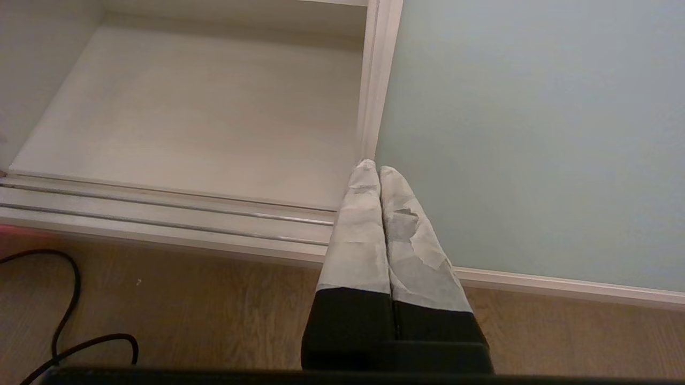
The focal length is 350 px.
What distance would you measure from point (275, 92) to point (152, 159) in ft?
1.006

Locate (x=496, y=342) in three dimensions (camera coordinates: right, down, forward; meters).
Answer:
(0.295, 0.292, 0.670)

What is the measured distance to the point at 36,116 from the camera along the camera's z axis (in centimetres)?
73.9

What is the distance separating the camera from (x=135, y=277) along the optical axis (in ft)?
2.274

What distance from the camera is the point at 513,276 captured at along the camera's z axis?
0.650 metres

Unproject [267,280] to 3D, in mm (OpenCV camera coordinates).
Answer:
(-160, 178, 702)

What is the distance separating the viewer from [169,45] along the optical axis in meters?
0.857

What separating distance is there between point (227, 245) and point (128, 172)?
267 mm

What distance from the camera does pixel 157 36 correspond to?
2.845 feet

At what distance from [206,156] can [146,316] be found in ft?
1.111

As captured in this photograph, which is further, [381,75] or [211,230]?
[211,230]

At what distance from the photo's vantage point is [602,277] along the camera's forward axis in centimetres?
61.5

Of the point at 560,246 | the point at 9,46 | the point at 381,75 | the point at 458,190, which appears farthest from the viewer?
the point at 9,46

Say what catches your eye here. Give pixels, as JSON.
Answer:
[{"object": "sliding wardrobe door", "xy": [535, 134]}]

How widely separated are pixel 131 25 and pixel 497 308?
1.109m

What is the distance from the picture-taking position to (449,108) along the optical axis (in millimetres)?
262

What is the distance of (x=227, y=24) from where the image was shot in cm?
89.5

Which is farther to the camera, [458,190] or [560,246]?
[560,246]
